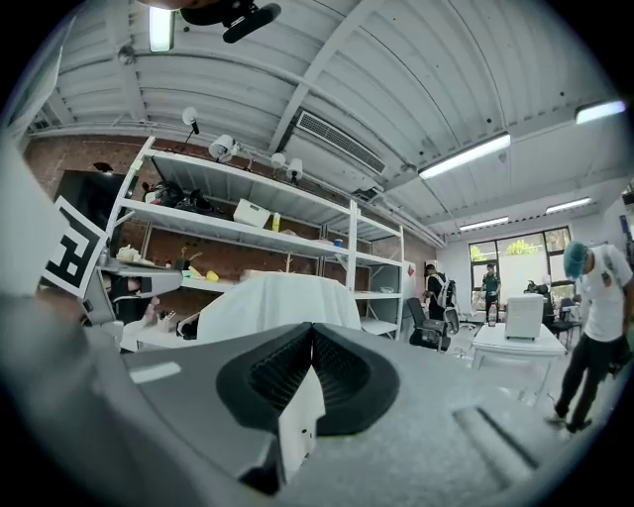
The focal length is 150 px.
The camera is separated from the spot at [230, 186] by 1.18 m.
The spot at [213, 257] and the spot at [437, 157] sit about 3.05 m from each other.
Seen from the camera, the spot at [403, 122] lies at a depth of 1.21 m.
The spot at [340, 185] sits 2.11 m from the camera.
